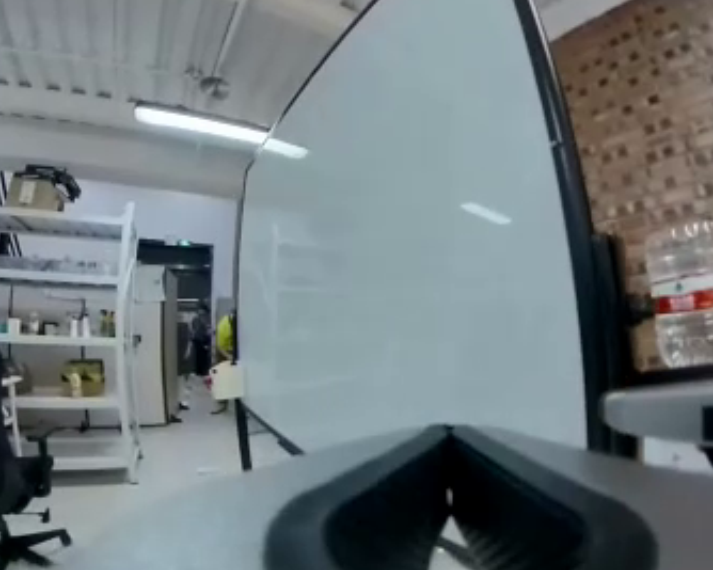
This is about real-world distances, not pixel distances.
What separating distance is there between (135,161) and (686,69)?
10.188 feet

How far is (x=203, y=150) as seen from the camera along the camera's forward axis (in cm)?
237.8

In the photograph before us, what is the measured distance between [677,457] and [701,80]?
3.786 feet

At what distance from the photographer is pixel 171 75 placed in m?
1.728

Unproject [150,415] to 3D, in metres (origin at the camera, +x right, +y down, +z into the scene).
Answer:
(-1.873, 1.153, 2.676)

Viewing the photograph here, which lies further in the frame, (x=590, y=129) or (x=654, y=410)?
(x=590, y=129)

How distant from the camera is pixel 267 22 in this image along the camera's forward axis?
139.8 centimetres

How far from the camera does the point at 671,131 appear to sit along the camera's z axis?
0.665 meters

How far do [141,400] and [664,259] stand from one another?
3561 millimetres

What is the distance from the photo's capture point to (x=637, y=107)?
75.5 centimetres

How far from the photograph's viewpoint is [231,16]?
1.340 m

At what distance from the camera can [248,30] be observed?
144.7 centimetres

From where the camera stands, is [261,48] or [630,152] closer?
[630,152]

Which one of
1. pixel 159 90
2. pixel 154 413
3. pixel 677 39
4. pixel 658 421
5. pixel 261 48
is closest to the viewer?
pixel 658 421

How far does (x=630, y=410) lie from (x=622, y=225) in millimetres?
1080

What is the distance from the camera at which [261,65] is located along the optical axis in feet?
5.601

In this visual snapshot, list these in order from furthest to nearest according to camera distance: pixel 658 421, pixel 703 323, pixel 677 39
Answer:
pixel 677 39 → pixel 703 323 → pixel 658 421

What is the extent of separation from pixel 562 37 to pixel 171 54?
2.058 metres

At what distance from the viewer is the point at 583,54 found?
901 mm

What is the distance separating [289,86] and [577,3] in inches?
67.23

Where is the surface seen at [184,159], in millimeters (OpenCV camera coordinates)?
(-1339, -931, 2309)

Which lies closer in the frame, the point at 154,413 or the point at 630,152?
the point at 630,152

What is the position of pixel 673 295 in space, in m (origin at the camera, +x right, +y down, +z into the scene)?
(0.735, 0.036, 0.531)
